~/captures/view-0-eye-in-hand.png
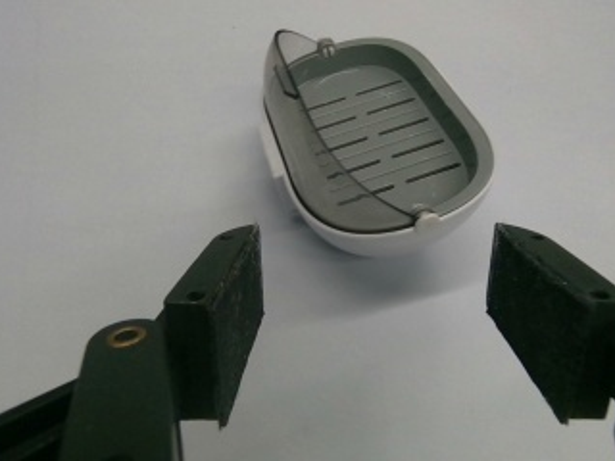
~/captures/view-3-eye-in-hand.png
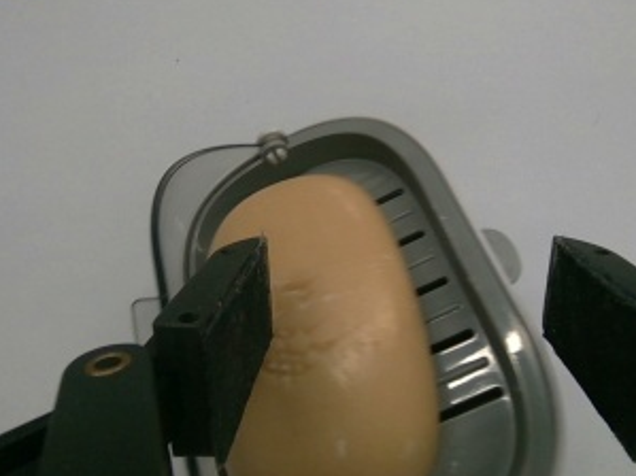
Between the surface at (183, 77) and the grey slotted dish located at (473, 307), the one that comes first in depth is the grey slotted dish located at (473, 307).
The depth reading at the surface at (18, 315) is 17.8 cm.
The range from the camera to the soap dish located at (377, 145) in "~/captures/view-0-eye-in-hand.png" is 19.8 cm.
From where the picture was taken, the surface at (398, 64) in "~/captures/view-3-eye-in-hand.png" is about 23.4 cm away.
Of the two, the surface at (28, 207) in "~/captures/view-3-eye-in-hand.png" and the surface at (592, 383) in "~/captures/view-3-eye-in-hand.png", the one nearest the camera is the surface at (592, 383) in "~/captures/view-3-eye-in-hand.png".
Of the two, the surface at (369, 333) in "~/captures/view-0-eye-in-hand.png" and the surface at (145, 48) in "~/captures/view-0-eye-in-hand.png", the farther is the surface at (145, 48) in "~/captures/view-0-eye-in-hand.png".
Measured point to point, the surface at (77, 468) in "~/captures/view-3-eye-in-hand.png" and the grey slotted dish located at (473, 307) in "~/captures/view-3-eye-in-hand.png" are 9.1 cm apart.
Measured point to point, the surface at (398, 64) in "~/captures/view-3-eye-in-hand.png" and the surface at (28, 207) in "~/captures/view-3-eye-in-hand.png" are 18.1 cm apart.
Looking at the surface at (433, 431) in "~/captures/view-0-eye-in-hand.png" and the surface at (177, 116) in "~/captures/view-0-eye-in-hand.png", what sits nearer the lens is the surface at (433, 431) in "~/captures/view-0-eye-in-hand.png".
